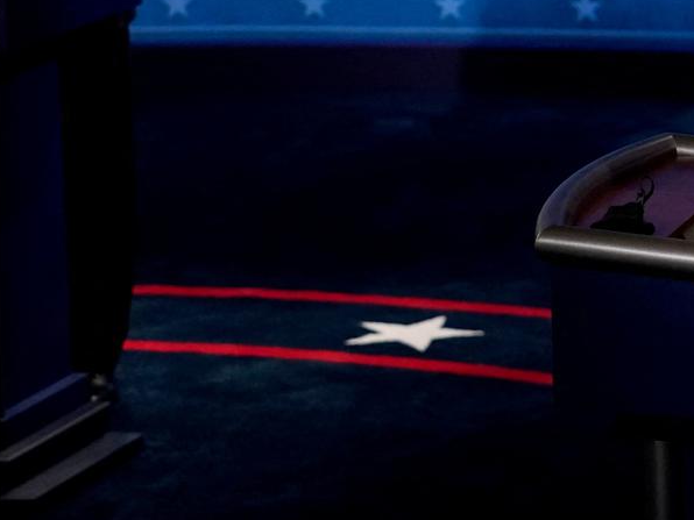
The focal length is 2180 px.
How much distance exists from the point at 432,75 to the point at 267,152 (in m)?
1.15

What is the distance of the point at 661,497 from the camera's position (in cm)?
245

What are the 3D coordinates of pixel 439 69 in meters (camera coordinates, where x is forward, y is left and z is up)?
(8.11, -0.34, 0.71)

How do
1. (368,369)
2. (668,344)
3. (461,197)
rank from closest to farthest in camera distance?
(668,344) < (368,369) < (461,197)

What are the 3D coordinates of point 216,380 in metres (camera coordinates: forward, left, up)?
(4.82, 0.28, -0.26)

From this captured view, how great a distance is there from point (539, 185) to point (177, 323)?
5.44 feet

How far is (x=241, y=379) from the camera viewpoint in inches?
190

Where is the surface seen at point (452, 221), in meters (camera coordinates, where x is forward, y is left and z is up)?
(6.20, -0.30, 0.11)

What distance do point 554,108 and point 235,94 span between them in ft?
4.13

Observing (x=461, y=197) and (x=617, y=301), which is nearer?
(x=617, y=301)

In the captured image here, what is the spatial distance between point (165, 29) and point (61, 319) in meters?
4.20

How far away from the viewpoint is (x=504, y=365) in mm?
4843

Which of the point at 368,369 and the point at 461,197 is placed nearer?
the point at 368,369

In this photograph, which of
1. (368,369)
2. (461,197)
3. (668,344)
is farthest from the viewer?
(461,197)

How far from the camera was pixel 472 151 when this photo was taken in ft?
23.2

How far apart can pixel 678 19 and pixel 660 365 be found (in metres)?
5.62

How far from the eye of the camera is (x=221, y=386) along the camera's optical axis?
15.7 feet

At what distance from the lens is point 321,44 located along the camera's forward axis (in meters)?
8.27

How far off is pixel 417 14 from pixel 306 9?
43 centimetres

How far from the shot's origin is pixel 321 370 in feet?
16.0

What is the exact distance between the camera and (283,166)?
274 inches

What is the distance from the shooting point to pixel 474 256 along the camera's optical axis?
5.81 meters
